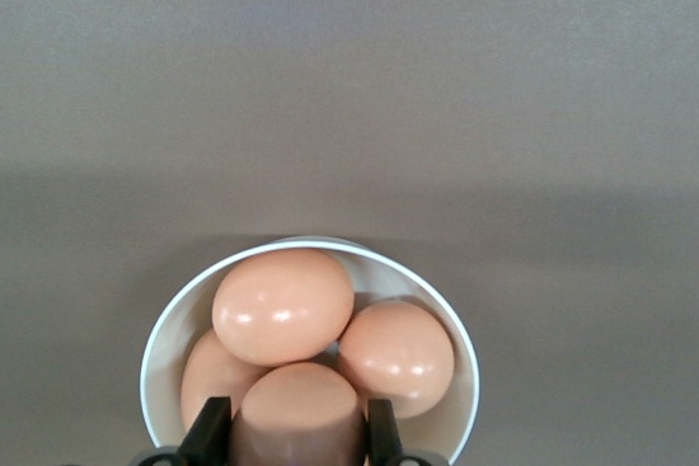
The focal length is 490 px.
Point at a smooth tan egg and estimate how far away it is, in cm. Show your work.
Pixel: (284, 302)
Edge pixels: (212, 321), (353, 291)
Span in pixels = √((353 - 212)² + (321 - 291)²) = 144 px
Real span ≈ 4.9 cm
Depth = focal length · real span / span in pixels = 490 · 4.9 / 144 = 16.7 cm
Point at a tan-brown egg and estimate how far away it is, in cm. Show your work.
Pixel: (397, 356)
Edge pixels: (350, 325), (448, 387)
Span in pixels = √((448 - 350)² + (387 - 325)²) = 116 px
Real span ≈ 4.0 cm
Depth = focal length · real span / span in pixels = 490 · 4.0 / 116 = 16.9 cm
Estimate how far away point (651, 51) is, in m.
0.180
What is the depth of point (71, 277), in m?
0.204
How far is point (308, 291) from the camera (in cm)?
16.3
